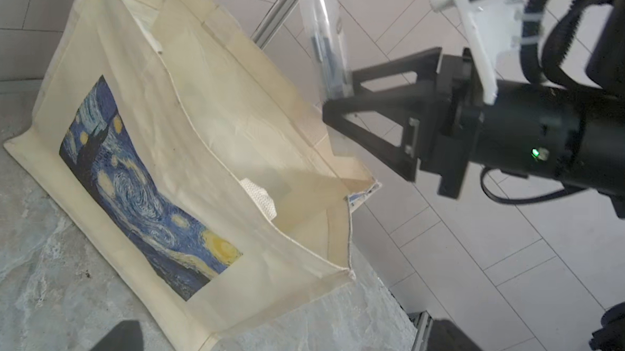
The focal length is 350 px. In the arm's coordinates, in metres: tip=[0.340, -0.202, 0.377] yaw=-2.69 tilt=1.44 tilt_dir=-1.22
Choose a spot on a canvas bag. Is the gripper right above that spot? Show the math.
Canvas bag: pixel (173, 143)
Spot straight below the gripper: below the picture
Error right in the picture ≈ -0.025 m
Error up in the picture ≈ 0.188 m
Picture right, in the arm's axes = (cos(yaw), sin(yaw)) = (cos(-2.69), sin(-2.69)) = (-0.900, -0.436)
Picture up, in the arm's axes = (-sin(yaw), cos(yaw)) = (0.436, -0.900)
Move = error right × picture right + error up × picture up = -0.025 × (-0.900, -0.436) + 0.188 × (0.436, -0.900) = (0.104, -0.158) m
New position = tip + move = (0.340, -0.202) + (0.104, -0.158) = (0.444, -0.360) m
Distance to move = √(0.104² + (-0.158)²) = 0.189 m
Lined up (within 0.02 m)? 0.189 ≥ 0.02, so no
